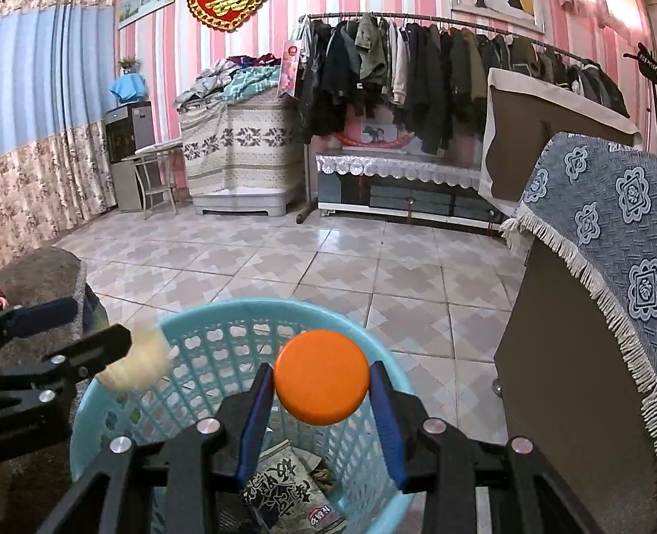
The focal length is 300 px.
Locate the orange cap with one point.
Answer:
(321, 383)

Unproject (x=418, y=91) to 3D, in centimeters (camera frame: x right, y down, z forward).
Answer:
(47.0, -91.9, 133.1)

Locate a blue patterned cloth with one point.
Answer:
(638, 273)

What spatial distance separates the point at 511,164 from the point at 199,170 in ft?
6.23

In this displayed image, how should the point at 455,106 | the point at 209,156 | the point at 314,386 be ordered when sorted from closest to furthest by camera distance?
the point at 314,386 < the point at 455,106 < the point at 209,156

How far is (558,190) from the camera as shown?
1.377ft

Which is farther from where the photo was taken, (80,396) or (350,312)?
(350,312)

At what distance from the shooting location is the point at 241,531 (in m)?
0.20

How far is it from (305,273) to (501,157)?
1126 mm

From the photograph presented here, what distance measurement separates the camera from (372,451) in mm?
224

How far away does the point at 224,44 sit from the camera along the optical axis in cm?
181.1

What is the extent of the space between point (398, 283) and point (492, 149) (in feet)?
2.72

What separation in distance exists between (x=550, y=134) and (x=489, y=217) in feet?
2.28

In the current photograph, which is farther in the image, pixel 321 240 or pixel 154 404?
pixel 321 240

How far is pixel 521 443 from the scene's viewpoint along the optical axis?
2.37 inches

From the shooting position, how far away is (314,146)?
1933mm

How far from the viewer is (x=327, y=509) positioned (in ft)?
0.75

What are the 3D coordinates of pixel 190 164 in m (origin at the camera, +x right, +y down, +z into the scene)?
(-0.944, -0.728, 1.862)

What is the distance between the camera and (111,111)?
1930 mm
